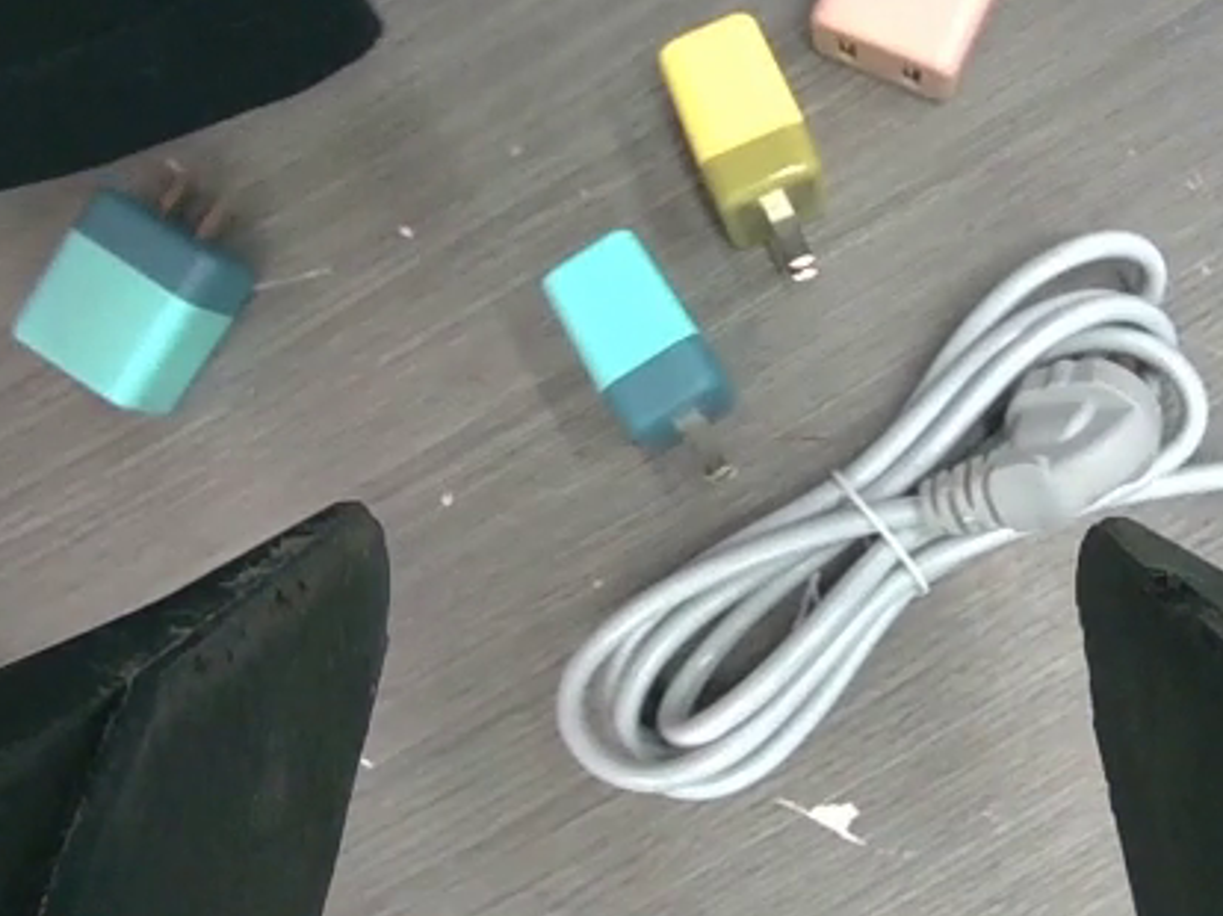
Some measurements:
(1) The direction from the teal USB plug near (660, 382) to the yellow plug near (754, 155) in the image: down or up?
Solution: Up
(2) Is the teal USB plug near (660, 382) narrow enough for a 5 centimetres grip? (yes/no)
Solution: Yes
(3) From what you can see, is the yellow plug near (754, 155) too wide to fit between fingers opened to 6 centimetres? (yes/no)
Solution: No
